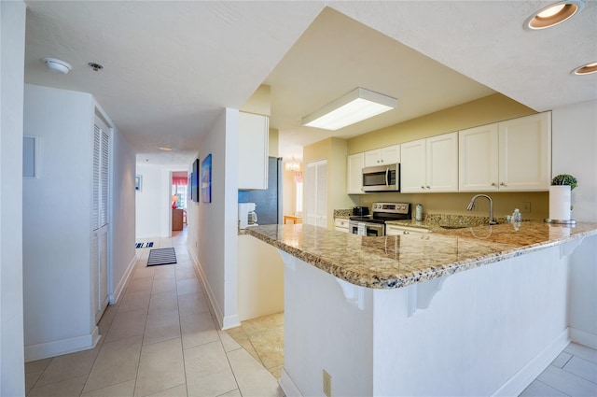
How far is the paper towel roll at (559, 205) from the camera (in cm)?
211.9
